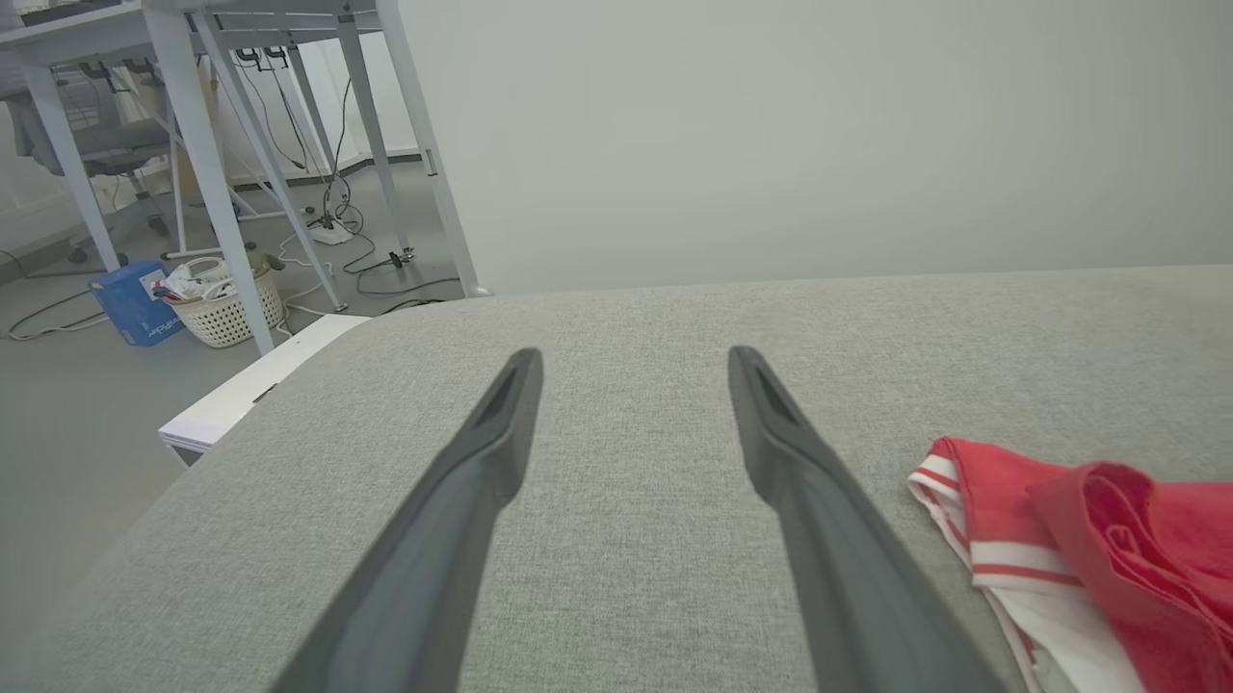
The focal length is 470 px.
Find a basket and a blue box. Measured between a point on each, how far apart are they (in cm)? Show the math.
Basket: at (225, 309), depth ≈ 117.6 cm
Blue box: at (130, 304), depth ≈ 125.4 cm
Offset in the image plane ≈ 35.9 cm
Depth offset = 125.4 - 117.6 = 7.8 cm
Straight-line distance = √(offset in the image plane² + depth offset²) = √(35.9² + 7.8²) = 36.7 cm
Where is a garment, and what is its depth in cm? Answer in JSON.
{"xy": [1109, 538], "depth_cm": 14.0}
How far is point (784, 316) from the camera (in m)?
0.361
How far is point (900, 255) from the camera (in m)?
0.611
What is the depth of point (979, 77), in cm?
48.6
